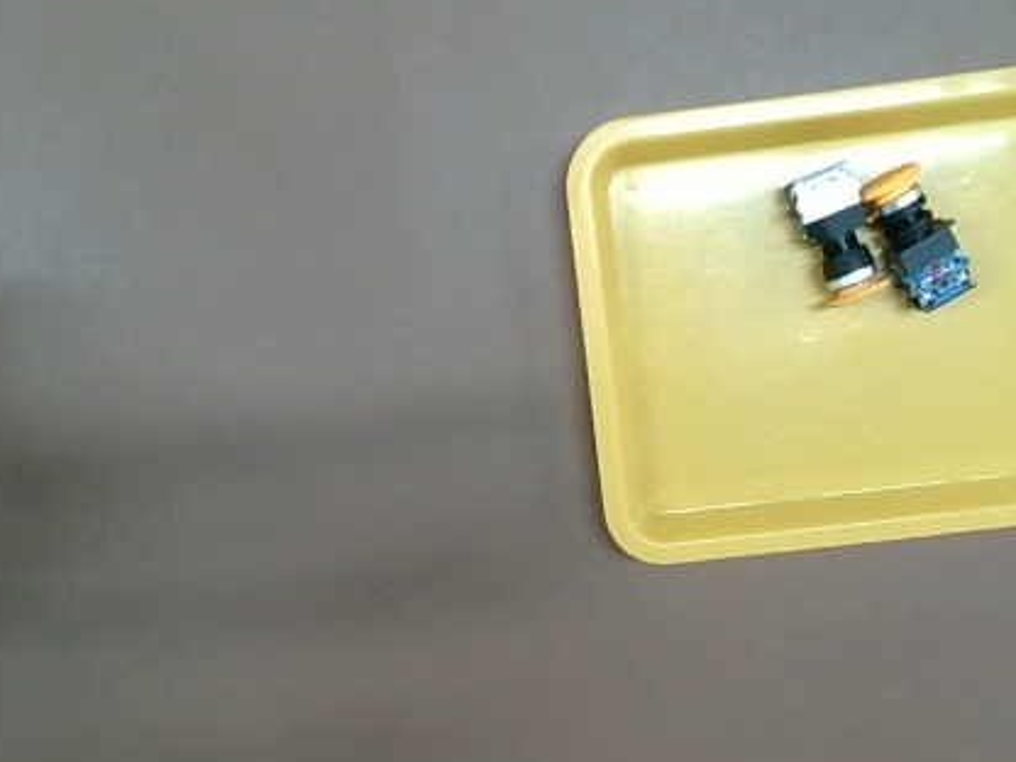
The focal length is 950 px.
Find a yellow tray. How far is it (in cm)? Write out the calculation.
Position in the image: (770, 421)
Endpoints: (858, 91), (908, 536)
Span in the image = √((908 - 858)² + (536 - 91)²) = 448 px
Physical span ≈ 26.2 cm
Distance from the camera = focal length · physical span / span in the image = 950 · 26.2 / 448 = 55.6 cm
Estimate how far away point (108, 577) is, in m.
0.631
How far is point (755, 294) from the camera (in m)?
0.573
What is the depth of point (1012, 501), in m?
0.578
